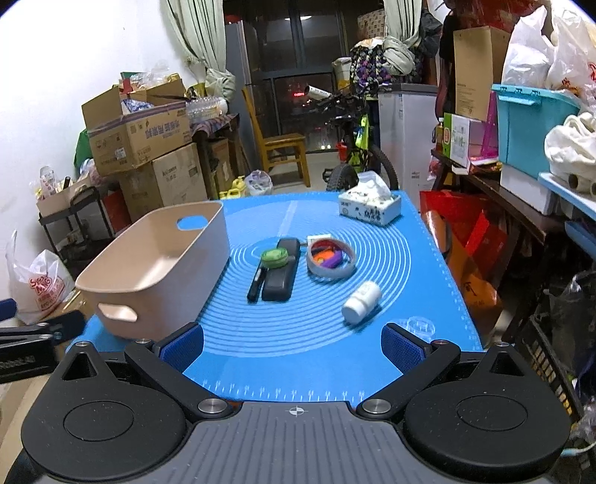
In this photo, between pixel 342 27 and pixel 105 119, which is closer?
pixel 105 119

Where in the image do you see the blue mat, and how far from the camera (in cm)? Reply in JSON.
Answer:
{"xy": [402, 260], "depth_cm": 50.0}

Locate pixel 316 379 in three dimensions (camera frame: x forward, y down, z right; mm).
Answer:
(316, 143, 25)

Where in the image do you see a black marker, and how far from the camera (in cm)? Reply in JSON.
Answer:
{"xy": [257, 279], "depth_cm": 48.3}

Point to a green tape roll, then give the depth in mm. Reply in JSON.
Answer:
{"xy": [273, 257], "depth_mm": 489}

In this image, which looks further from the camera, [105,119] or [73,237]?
[73,237]

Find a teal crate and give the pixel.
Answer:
[532, 126]

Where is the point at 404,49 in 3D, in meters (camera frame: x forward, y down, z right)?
(1.487, -1.568, 0.801)

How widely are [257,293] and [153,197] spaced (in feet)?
3.100

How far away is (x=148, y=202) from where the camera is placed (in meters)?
1.141

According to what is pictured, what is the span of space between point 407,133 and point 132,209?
1.558 m

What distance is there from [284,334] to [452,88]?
138.5 centimetres

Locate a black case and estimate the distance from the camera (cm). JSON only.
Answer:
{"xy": [281, 275], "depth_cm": 47.4}

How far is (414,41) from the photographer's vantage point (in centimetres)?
144.3

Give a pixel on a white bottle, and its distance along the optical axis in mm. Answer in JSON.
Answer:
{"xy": [361, 302], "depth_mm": 377}

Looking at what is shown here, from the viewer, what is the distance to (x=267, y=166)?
221.4 cm

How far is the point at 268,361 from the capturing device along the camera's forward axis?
0.348m

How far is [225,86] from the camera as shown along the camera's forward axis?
172.9 centimetres

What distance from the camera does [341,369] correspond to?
324mm

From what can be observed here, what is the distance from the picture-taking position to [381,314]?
0.394 m

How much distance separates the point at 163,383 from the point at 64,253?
1.472 m

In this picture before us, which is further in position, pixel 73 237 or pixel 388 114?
pixel 388 114

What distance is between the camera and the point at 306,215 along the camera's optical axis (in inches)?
28.44
